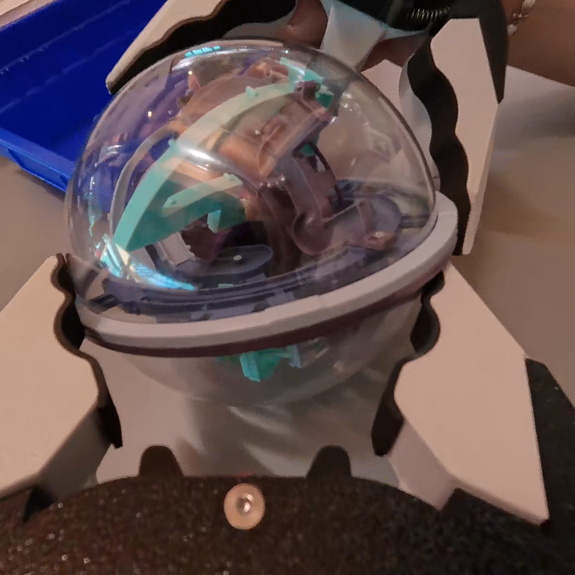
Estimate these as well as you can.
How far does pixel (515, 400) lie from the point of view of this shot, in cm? 7.8
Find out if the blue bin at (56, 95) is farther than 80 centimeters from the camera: Nope
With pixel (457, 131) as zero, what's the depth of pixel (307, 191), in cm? -4.3
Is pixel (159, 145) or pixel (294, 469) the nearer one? pixel (159, 145)
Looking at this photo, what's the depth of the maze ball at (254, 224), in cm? 9.9
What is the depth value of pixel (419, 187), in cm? 11.5
